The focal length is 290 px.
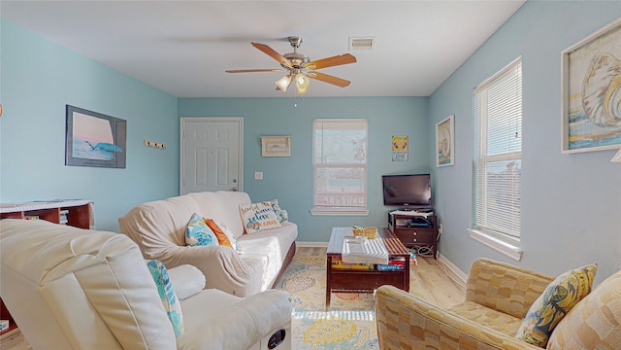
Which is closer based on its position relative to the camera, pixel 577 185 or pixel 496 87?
pixel 577 185

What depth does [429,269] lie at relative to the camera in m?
3.47

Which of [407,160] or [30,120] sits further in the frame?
[407,160]

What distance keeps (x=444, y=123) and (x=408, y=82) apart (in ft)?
2.45

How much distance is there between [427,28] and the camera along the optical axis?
2.46 metres

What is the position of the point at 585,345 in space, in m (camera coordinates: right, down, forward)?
(0.74, 0.46, 0.77)

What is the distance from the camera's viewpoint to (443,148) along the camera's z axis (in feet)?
12.6

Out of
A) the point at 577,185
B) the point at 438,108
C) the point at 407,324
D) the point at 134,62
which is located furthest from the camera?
the point at 438,108

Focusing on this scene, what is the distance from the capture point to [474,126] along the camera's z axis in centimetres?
295

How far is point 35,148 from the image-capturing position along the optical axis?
2.62 meters

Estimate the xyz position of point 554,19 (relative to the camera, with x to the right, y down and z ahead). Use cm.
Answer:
(152, -97, 178)

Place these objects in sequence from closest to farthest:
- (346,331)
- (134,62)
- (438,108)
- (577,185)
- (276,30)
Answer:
(577,185)
(346,331)
(276,30)
(134,62)
(438,108)

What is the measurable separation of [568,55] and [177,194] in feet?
16.6

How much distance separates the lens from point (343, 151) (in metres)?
4.74

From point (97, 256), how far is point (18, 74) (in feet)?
9.36

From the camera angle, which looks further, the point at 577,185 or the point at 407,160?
the point at 407,160

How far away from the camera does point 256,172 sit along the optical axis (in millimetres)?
4816

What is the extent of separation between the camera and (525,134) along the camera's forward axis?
208 centimetres

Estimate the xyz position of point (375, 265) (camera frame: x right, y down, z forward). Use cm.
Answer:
(51, 72, 228)

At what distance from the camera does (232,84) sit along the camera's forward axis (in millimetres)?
4074

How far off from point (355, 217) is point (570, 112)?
328 centimetres

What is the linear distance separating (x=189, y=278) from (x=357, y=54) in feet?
8.57

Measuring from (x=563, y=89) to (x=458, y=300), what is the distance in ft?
6.13
